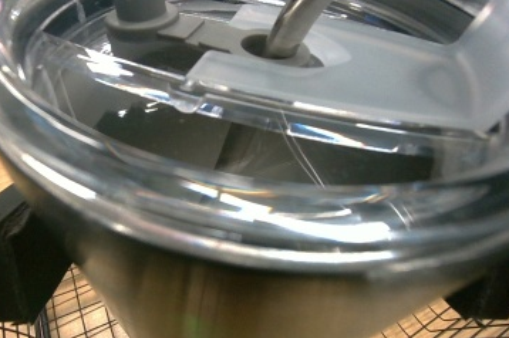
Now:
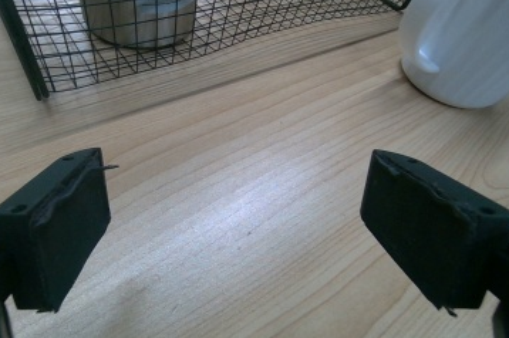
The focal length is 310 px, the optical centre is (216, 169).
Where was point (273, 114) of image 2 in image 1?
out of view
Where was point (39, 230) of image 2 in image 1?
on the gripper
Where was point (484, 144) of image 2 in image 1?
out of view
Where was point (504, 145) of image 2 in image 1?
out of view
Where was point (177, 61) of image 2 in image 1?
out of view
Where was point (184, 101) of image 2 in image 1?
out of view
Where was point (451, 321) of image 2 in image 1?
out of view
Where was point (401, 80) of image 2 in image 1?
out of view
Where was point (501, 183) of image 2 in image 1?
out of view
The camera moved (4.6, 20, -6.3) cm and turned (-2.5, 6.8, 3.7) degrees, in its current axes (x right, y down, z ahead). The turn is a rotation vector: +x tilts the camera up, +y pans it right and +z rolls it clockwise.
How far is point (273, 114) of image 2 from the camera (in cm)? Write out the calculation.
In image 1: out of view, so can't triangulate
Depth: about 21.0 cm
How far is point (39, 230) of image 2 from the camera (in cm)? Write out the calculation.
In image 1: it moves with the camera, so can't triangulate
Depth: about 6.5 cm
